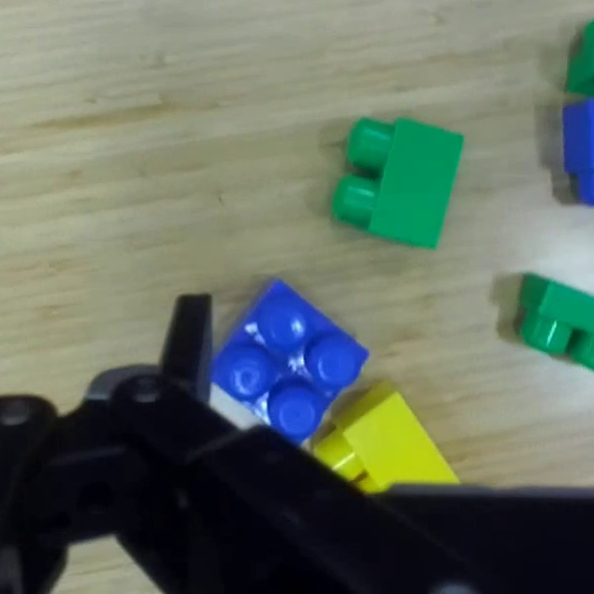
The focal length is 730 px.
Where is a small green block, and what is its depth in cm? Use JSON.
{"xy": [566, 327], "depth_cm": 40.0}
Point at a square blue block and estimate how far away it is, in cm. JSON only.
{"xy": [289, 360], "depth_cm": 37.2}
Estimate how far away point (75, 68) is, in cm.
40.5
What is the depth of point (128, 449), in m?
0.11
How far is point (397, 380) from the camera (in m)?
0.42
